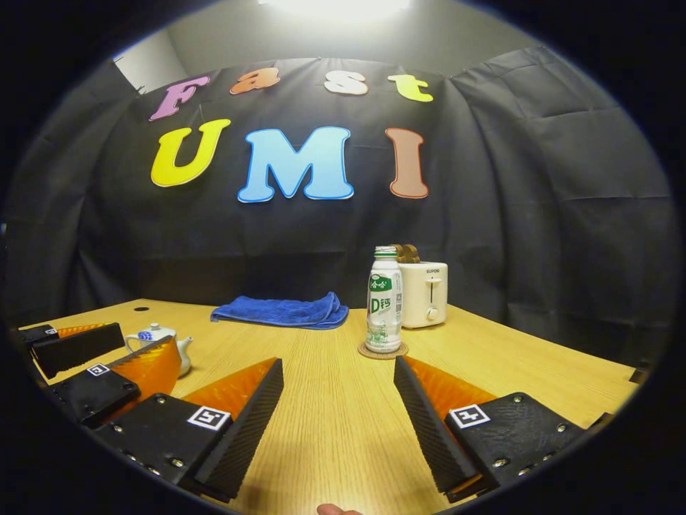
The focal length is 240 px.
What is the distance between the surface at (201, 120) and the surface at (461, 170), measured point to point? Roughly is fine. 1024 millimeters
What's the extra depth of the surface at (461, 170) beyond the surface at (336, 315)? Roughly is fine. 140 millimeters
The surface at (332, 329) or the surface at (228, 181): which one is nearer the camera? the surface at (332, 329)
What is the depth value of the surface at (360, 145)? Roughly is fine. 684 millimeters
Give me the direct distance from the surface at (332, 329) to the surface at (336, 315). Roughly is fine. 74 millimeters
